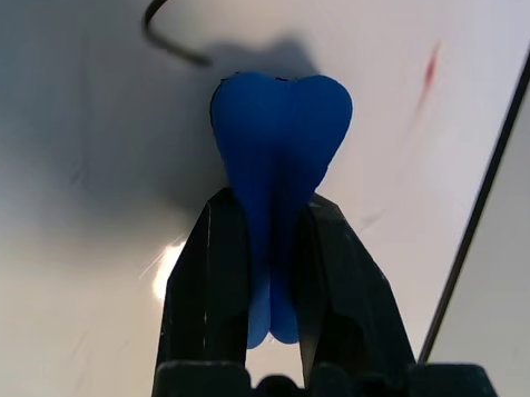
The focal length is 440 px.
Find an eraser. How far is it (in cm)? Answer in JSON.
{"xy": [281, 145], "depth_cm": 10.9}
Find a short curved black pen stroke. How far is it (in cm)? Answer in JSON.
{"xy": [150, 15], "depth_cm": 11.0}
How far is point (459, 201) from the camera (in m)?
0.16
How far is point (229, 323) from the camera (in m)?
0.08
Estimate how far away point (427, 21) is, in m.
0.13
